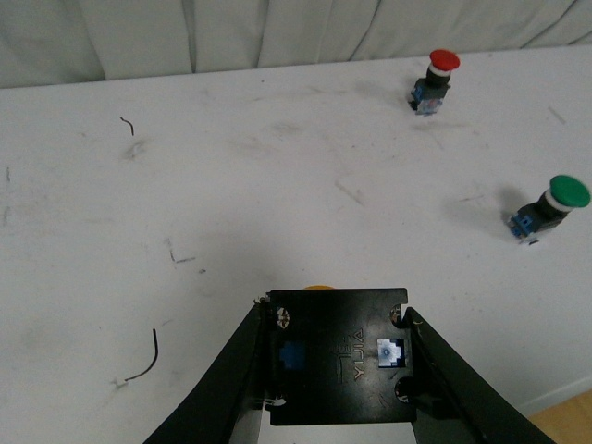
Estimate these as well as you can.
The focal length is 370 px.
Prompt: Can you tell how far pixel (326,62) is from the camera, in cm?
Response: 53.2 centimeters

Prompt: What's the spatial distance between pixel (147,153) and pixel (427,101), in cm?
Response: 35.3 centimeters

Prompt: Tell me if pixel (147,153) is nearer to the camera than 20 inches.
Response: Yep

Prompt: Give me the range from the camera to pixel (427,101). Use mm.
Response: 480 millimeters

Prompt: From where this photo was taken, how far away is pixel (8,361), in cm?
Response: 27.0 centimeters

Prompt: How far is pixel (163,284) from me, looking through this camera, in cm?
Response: 31.9 centimeters

